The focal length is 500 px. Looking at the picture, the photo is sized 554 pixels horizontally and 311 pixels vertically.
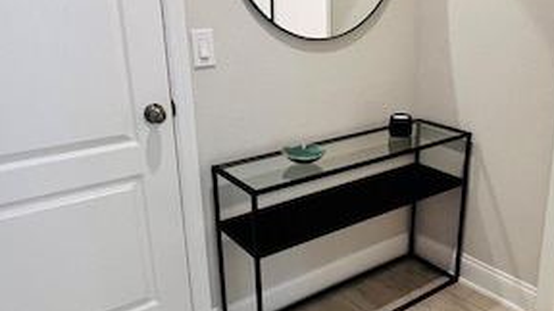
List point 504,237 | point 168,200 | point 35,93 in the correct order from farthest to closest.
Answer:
point 504,237 → point 168,200 → point 35,93

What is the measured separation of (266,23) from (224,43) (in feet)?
0.57

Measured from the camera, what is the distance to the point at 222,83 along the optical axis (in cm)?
172

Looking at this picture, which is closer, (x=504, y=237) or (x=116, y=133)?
(x=116, y=133)

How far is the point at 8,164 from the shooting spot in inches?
56.9

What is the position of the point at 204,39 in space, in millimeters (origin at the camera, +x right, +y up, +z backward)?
(-226, 380, -1640)

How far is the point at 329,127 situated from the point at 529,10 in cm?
86

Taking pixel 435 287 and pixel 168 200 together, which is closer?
pixel 168 200

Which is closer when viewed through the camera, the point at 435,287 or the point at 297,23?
the point at 297,23

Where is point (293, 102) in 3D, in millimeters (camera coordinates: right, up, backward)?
(71, 204, -1902)

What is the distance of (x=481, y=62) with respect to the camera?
1.93 meters

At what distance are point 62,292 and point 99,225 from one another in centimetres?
23

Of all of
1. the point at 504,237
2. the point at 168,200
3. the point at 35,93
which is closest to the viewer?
the point at 35,93

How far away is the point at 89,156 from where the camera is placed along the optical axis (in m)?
1.54

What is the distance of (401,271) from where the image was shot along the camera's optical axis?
2.36 m

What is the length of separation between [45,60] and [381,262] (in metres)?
1.69

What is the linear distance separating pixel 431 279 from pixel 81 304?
1.48 m

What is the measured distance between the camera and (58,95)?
1.46 meters

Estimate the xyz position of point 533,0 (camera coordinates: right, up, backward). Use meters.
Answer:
(0.92, 0.55, -1.69)

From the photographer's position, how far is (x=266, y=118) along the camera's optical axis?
1.85 m

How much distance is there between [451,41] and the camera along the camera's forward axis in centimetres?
203

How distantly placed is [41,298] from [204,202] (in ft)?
1.85

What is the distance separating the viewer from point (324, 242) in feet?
7.12
